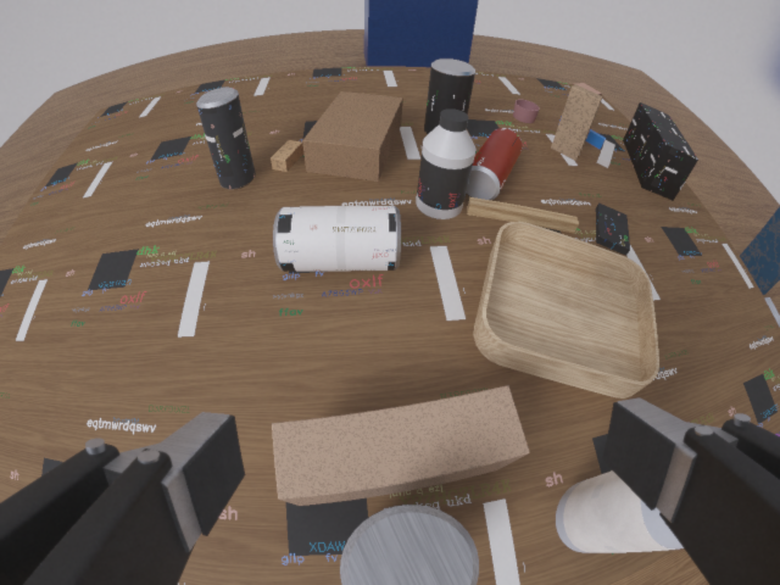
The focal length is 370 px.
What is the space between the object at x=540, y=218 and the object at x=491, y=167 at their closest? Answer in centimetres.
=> about 0.7 centimeters
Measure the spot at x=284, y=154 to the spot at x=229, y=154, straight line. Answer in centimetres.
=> about 8.7 centimeters
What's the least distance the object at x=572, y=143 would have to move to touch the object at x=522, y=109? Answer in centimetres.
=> about 7.0 centimeters
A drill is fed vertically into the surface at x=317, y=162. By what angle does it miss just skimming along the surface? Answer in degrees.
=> about 0 deg
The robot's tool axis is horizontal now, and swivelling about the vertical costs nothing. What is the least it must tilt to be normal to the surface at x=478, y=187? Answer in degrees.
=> about 0 deg
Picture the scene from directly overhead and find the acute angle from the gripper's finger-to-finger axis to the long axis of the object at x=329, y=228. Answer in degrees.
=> about 2 deg
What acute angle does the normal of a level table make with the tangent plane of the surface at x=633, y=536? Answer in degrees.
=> about 0 deg
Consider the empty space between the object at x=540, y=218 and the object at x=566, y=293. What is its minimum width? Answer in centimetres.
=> about 3.6 centimeters
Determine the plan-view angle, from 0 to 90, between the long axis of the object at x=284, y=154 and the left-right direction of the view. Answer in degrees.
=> about 72 deg
